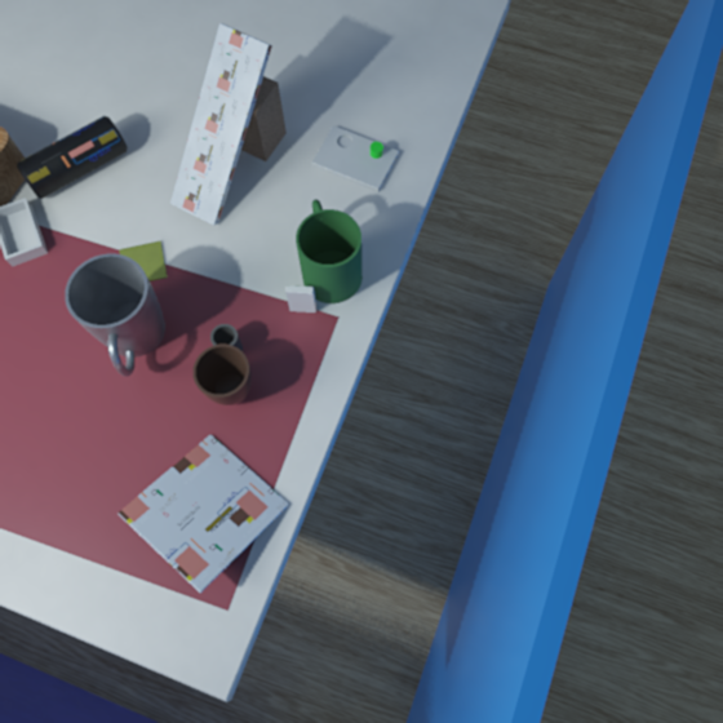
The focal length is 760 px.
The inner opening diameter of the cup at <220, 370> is 57 mm.
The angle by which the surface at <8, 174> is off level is 90°.
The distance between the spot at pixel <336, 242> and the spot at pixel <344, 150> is 151 mm.
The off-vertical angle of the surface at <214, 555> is 72°.
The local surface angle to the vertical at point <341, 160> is 90°.
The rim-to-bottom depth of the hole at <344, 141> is 5 mm.
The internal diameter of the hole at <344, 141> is 21 mm.
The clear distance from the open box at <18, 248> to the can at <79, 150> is 13 mm.
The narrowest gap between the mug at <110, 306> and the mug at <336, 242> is 170 mm.
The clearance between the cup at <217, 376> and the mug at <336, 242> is 123 mm.
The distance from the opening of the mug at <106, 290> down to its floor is 104 mm.
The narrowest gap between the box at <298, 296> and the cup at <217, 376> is 91 mm.
